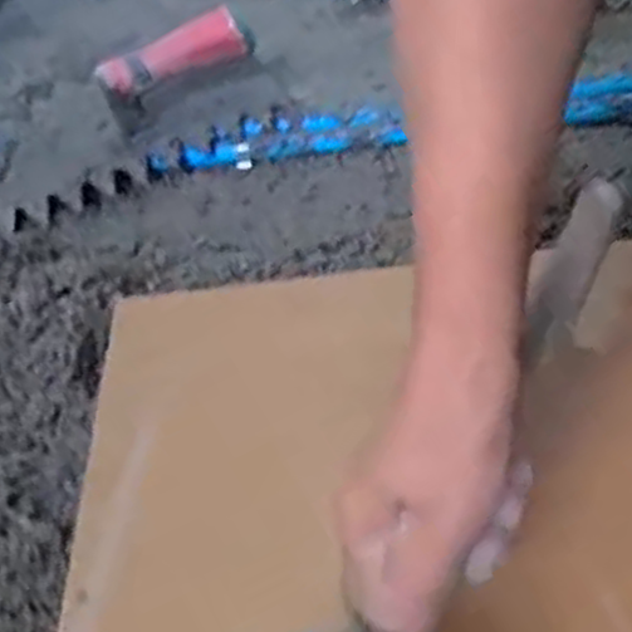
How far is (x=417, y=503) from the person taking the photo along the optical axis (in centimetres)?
33.6

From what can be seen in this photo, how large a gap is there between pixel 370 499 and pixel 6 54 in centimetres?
73.6

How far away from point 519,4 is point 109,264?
465 millimetres

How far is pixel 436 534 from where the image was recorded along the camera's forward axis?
0.33 m

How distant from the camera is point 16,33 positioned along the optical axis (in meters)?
0.96

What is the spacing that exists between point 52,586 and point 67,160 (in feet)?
1.33

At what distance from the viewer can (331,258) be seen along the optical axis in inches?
25.49

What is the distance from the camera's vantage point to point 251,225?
74.6 cm

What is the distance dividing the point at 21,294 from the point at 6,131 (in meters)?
0.29

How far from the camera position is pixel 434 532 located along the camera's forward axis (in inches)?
13.11

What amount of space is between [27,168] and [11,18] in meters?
0.26

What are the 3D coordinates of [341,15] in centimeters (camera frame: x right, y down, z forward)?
(2.9, -29.6, 94.0)

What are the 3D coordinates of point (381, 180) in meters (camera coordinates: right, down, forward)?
(0.054, -0.107, 0.745)

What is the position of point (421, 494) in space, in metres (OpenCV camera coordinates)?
(0.040, 0.066, 0.337)

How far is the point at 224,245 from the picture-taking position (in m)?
0.72

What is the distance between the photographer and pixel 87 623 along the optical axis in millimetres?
463

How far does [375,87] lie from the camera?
0.85 metres

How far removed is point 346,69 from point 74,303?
38.3 centimetres
